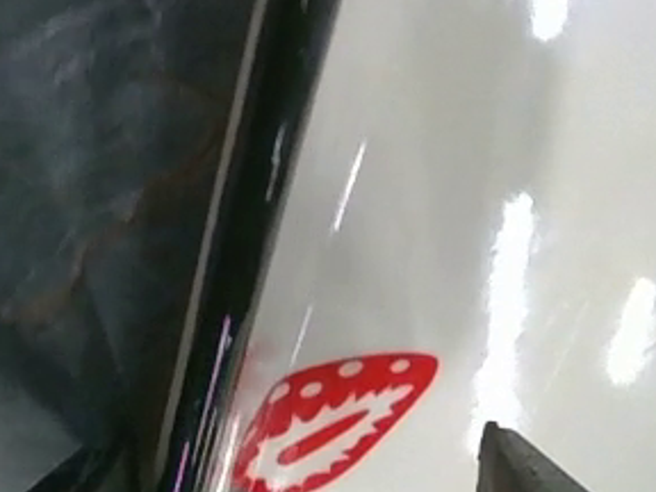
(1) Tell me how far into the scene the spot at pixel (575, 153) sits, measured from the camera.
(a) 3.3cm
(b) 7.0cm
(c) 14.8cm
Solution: c
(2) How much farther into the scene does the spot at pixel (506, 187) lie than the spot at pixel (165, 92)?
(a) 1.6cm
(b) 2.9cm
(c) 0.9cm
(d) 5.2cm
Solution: b
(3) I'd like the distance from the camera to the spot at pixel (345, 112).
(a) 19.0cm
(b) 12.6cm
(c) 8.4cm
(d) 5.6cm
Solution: b
